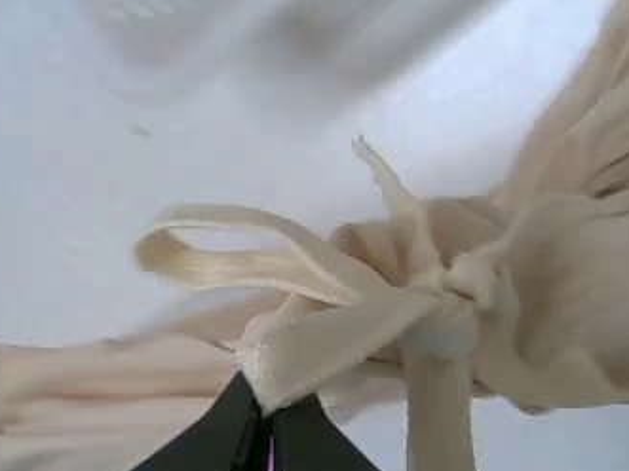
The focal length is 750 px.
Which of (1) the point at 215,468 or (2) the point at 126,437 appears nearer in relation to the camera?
(1) the point at 215,468

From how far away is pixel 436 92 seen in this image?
13.98 inches

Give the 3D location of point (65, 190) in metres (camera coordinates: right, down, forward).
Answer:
(-0.163, -0.029, 0.487)

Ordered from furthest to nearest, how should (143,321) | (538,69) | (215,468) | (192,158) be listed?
(143,321), (192,158), (538,69), (215,468)

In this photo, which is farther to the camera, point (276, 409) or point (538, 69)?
point (538, 69)

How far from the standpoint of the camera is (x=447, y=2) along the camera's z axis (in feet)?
1.13

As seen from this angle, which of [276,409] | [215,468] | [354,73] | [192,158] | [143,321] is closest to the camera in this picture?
[215,468]

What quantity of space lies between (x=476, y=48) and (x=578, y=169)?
0.244 feet

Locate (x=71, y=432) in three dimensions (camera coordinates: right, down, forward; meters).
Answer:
(-0.173, 0.140, 0.517)

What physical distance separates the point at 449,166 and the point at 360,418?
0.14 m

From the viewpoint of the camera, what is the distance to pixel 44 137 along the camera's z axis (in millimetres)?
488

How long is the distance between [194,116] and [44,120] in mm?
123

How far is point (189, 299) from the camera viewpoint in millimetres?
454

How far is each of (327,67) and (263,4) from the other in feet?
0.35

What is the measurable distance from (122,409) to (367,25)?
29.5cm

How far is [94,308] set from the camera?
495 mm

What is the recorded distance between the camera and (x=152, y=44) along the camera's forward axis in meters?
0.32

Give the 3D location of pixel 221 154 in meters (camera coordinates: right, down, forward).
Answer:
(-0.052, -0.045, 0.422)

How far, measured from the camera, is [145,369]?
47.8cm

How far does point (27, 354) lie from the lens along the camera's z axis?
21.07 inches

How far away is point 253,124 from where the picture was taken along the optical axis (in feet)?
1.34

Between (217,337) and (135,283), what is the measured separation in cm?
6.8

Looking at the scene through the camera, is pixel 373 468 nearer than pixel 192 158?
Yes
